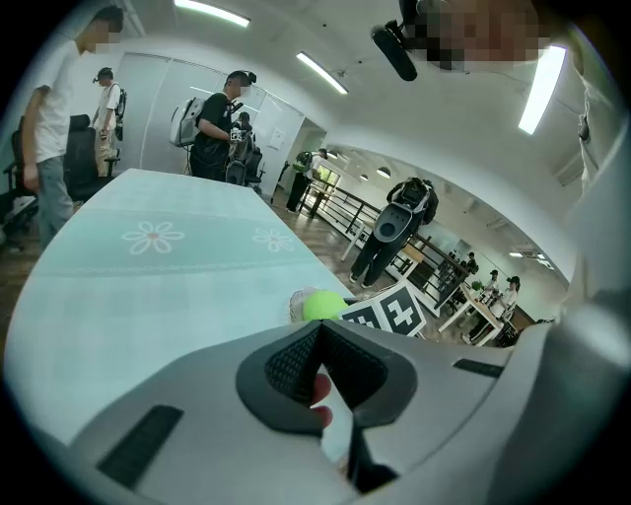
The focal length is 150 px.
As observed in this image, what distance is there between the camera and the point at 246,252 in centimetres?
38.9

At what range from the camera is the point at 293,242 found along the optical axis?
566mm

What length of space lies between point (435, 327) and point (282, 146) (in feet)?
15.592

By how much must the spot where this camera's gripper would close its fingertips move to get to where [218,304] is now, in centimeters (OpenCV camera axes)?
(-18.9, 4.5, 12.4)

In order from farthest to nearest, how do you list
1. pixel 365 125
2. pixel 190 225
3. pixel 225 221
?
pixel 365 125 → pixel 225 221 → pixel 190 225

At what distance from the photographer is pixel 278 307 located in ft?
0.968

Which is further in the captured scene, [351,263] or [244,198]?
[351,263]

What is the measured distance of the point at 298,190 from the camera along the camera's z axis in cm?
317.4

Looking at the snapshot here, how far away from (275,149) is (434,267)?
175.05 inches

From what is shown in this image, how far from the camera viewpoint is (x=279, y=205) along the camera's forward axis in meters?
3.369

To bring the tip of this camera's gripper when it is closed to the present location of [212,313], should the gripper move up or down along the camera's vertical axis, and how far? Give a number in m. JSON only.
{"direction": "down", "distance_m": 0.055}

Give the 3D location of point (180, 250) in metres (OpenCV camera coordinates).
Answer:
(-0.321, -0.001, 0.278)

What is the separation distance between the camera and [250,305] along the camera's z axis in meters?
0.267

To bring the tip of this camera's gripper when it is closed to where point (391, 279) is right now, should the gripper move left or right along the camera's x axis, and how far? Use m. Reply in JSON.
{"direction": "right", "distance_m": 1.388}

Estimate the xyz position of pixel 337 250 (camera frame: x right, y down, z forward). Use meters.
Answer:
(0.361, -0.006, 2.656)

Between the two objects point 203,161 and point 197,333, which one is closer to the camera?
point 197,333

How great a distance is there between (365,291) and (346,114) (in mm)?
4451

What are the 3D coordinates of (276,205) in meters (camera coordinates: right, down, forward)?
(-0.938, -1.025, 3.267)

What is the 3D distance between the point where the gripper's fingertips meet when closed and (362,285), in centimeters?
197.5

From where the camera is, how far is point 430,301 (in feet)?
7.712

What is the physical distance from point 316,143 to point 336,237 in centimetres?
286.6

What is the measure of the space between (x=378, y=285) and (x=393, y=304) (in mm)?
2267

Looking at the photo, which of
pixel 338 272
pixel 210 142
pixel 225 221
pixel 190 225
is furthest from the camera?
pixel 338 272

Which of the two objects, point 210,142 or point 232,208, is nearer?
point 232,208

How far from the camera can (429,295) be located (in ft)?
7.908

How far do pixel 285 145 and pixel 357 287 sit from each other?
3499mm

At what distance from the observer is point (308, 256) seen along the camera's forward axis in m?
0.520
